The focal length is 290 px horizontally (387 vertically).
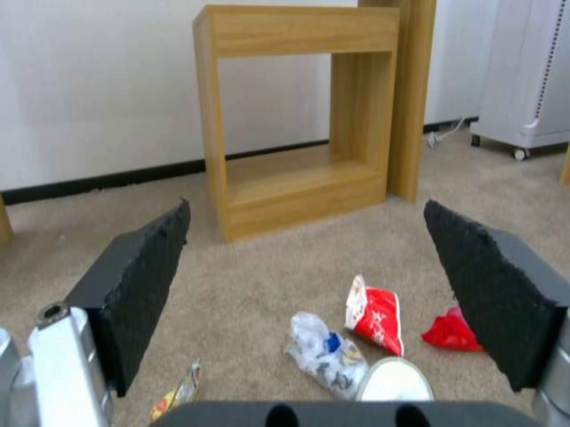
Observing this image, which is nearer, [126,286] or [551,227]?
[126,286]

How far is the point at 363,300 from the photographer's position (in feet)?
1.768

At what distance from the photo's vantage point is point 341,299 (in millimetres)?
657

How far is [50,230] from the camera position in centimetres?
95.4

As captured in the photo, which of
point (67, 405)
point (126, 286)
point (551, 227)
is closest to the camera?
point (67, 405)

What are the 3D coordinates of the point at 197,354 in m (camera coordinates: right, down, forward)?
(-0.169, 0.202, 0.547)

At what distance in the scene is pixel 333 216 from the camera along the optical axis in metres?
0.979

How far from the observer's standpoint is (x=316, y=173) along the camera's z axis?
1.041 meters

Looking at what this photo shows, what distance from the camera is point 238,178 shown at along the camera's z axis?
101.7 centimetres

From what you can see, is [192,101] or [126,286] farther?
[192,101]

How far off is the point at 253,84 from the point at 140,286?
1421 millimetres

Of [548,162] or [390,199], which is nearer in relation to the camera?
[390,199]

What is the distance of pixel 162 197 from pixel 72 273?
1.457 ft

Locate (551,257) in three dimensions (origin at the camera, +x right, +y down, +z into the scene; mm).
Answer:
(703, 88, 753)

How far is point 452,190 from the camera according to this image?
3.696ft

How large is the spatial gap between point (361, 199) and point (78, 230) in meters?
0.966

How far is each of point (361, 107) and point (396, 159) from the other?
196mm

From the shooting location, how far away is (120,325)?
67 millimetres

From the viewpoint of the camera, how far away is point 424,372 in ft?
1.634

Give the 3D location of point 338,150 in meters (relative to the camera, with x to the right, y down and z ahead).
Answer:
(0.232, -0.208, 1.260)

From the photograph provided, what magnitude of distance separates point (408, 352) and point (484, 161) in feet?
3.941

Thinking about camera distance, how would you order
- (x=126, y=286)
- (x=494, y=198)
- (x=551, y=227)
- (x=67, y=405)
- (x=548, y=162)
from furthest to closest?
(x=548, y=162), (x=494, y=198), (x=551, y=227), (x=126, y=286), (x=67, y=405)

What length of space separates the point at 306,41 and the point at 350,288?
517 millimetres
